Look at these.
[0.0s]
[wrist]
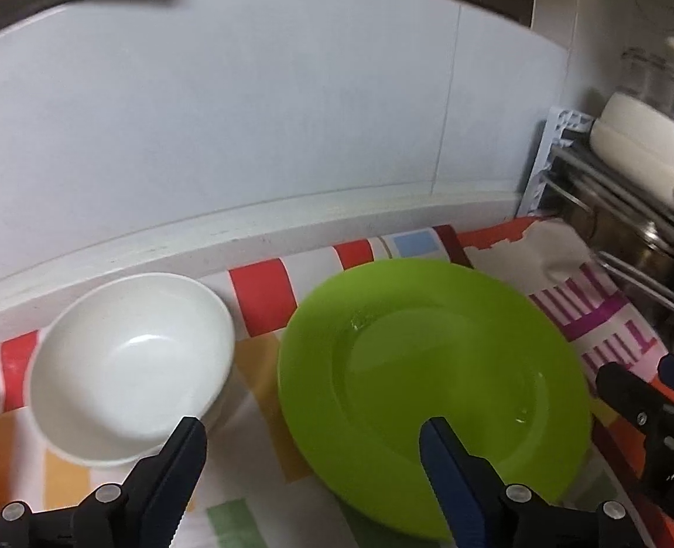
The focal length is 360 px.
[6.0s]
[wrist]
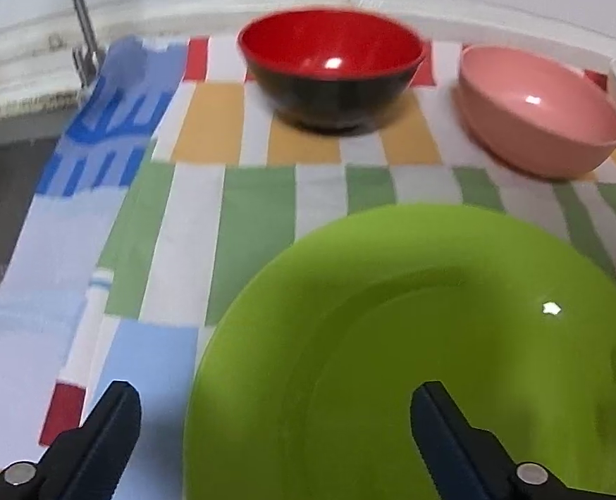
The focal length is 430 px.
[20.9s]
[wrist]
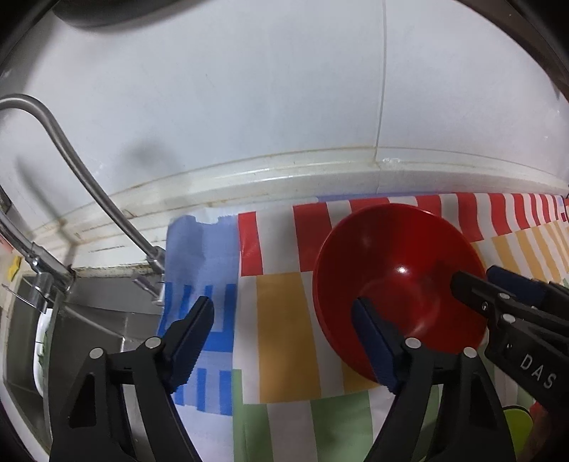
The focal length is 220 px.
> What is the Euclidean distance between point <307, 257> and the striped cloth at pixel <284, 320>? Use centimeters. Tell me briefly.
approx 5.5 centimeters
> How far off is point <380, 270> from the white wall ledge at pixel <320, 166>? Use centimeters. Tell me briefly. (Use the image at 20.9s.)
Looks like 10.5 centimeters.
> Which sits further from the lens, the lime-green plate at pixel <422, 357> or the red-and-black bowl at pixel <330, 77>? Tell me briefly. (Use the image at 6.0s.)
Probably the red-and-black bowl.
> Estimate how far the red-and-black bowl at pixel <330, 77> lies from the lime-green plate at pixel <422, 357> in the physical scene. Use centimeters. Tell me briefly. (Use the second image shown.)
approx 13.6 centimeters
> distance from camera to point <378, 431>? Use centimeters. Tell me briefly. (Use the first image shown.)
Estimated at 17.8 centimeters.
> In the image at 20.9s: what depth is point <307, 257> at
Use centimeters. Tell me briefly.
Depth: 17.7 centimeters.
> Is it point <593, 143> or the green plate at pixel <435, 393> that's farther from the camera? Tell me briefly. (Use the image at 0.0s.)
Looks like point <593, 143>.
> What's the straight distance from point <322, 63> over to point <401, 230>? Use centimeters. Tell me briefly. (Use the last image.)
roughly 13.2 centimeters
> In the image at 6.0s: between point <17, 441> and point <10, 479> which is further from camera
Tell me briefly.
My answer is point <17, 441>.
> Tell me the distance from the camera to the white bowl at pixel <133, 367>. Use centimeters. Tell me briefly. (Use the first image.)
18.3 centimeters, roughly.
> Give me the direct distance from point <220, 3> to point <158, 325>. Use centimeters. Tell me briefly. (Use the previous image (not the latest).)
Roughly 29.2 centimeters.
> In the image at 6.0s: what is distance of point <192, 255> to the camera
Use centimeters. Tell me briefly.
I'd say 19.6 centimeters.
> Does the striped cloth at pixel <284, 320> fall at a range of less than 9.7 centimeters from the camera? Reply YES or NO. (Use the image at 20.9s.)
NO.
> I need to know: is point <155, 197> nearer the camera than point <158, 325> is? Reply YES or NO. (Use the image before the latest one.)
NO.
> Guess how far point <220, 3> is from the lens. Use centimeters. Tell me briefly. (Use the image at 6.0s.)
Around 32.7 centimeters.
